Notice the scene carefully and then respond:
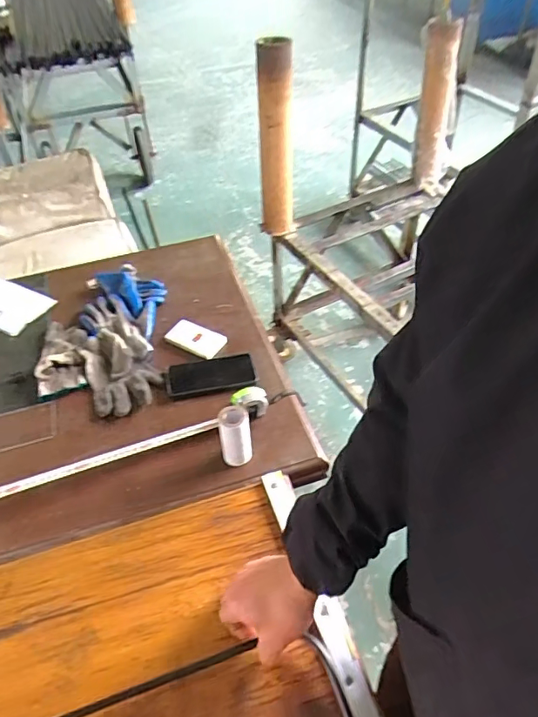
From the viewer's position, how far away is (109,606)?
0.66 meters

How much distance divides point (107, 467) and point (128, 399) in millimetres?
139

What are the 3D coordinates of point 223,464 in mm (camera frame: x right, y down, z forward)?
(-72, 167, 810)

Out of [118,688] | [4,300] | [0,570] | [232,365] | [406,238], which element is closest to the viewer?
[118,688]

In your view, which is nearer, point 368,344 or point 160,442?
point 160,442

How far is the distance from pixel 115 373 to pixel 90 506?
0.25m

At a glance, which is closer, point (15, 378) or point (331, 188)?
point (15, 378)

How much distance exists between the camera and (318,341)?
1.94 meters

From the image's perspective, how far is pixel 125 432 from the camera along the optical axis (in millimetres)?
833

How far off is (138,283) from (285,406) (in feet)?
1.46

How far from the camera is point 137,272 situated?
1.10 meters

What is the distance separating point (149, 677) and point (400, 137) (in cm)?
252.4

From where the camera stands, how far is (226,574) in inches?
26.80

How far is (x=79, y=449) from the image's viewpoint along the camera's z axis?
2.673ft

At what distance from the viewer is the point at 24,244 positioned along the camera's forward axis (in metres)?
1.94

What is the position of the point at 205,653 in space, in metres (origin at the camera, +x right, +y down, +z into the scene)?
(-0.077, 0.354, 0.615)

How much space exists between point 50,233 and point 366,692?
6.118ft

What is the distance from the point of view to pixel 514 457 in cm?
26.6

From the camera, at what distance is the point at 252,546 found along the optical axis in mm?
708

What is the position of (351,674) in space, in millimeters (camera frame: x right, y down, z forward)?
(96, 369, 597)

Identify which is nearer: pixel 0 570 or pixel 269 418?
pixel 0 570

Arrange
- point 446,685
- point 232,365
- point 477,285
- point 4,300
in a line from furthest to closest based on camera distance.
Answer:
point 4,300
point 232,365
point 446,685
point 477,285

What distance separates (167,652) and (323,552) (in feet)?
0.85
